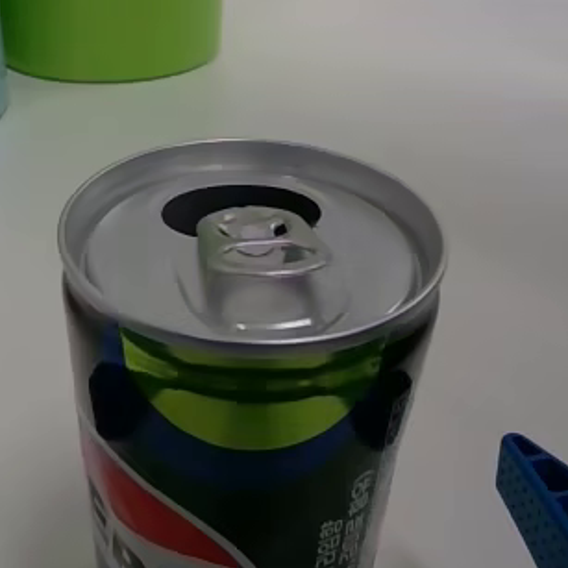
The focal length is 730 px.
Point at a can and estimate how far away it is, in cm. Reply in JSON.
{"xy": [246, 370], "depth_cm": 8.1}
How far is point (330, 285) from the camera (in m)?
0.091
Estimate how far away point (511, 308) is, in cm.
25.7
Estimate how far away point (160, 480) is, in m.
0.094
